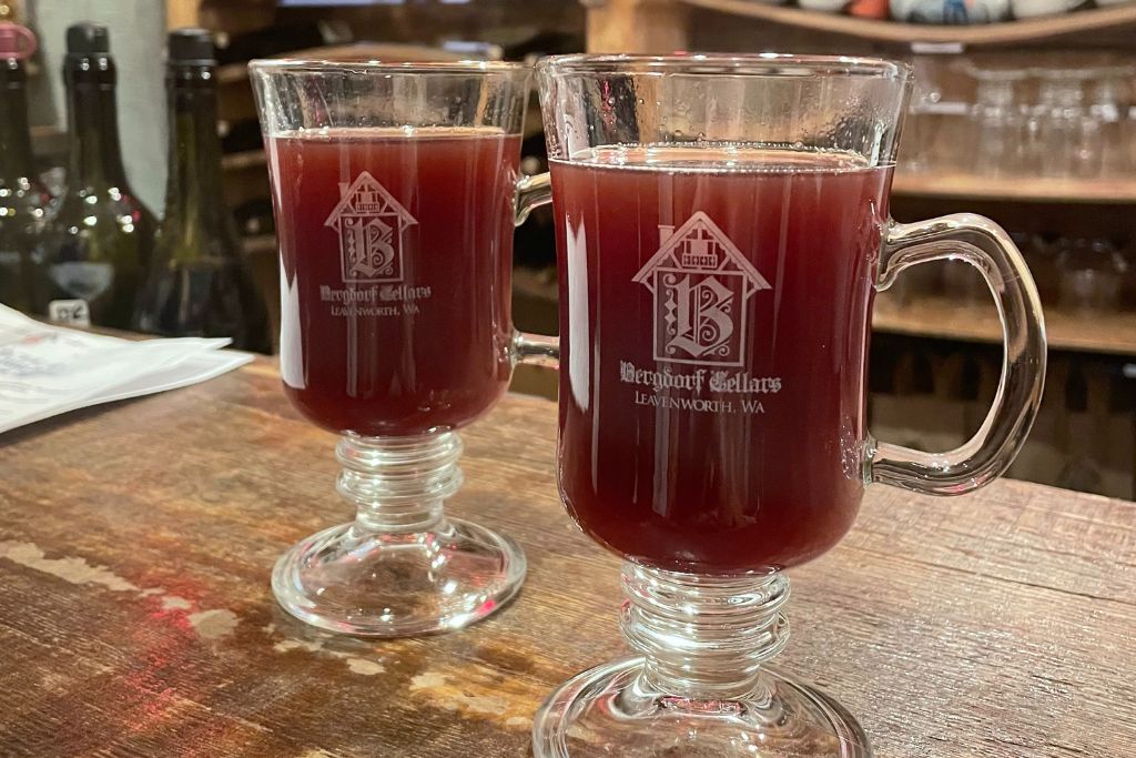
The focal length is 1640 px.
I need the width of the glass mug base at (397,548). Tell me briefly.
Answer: Around 63 millimetres across.
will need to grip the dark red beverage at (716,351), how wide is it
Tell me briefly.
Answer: 61 millimetres
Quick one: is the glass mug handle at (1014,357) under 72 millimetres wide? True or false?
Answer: true
